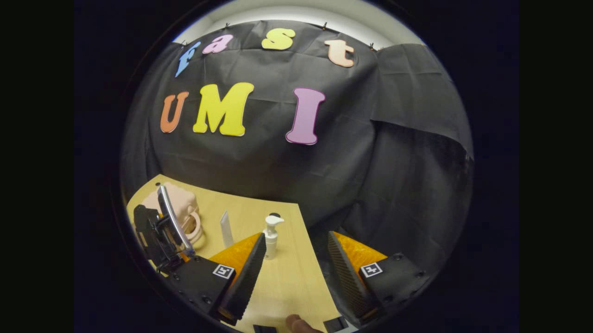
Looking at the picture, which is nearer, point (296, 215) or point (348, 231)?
point (296, 215)

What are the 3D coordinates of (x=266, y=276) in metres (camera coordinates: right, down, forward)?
(-0.080, 0.326, 0.363)

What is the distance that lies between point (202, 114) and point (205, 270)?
2.790 ft

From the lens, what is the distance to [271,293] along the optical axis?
0.984 ft

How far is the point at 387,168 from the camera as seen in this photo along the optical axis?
0.707m

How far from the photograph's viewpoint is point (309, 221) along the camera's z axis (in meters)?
0.891

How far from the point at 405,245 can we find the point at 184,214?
3.195 feet

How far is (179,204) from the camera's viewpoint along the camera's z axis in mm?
431

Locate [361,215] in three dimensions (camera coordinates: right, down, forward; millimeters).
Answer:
(406, 237, 829)

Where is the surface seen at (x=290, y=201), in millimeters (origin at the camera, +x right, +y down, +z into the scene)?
(-14, 134, 836)

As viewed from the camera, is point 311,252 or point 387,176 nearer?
point 311,252

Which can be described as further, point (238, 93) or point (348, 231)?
point (348, 231)

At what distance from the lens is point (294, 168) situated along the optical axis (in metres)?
0.769

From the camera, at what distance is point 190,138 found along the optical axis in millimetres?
679

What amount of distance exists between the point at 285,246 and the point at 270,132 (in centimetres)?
56.1

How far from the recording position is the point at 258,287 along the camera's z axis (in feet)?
1.032

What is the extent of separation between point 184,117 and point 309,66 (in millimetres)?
769

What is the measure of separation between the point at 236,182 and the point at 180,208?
0.383m

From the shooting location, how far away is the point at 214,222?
1.814 feet

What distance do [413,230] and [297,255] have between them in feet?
1.820

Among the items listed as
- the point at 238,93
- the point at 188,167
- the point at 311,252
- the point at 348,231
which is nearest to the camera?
the point at 311,252

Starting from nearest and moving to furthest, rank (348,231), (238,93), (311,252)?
1. (311,252)
2. (238,93)
3. (348,231)

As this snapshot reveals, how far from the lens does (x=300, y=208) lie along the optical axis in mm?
856
